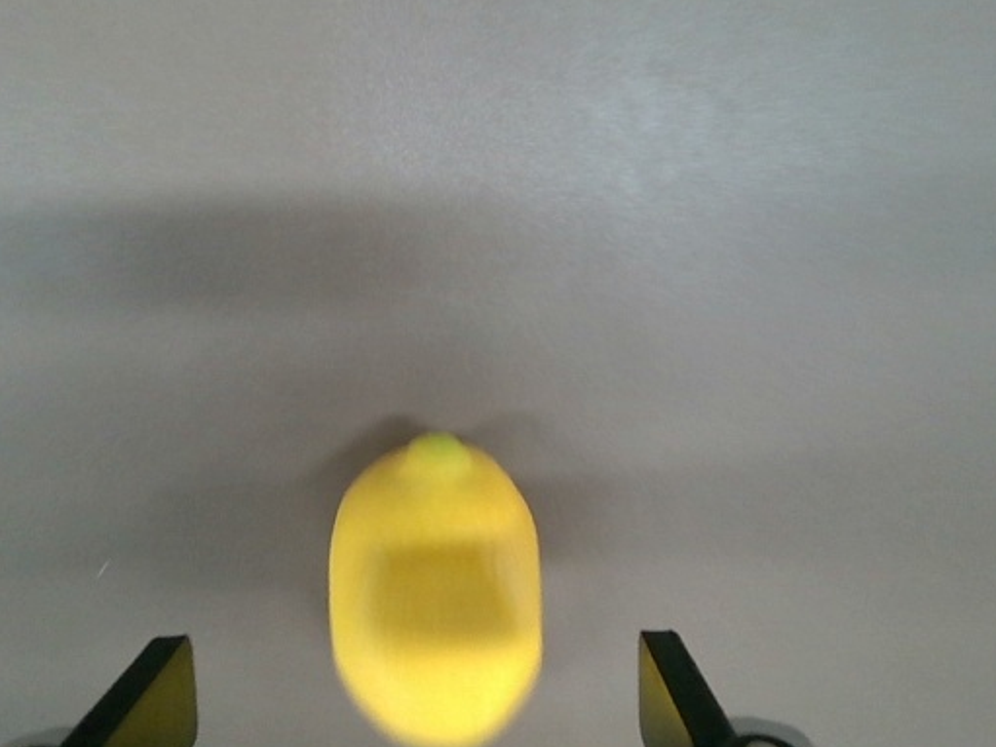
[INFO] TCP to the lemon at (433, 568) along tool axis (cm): 3.0
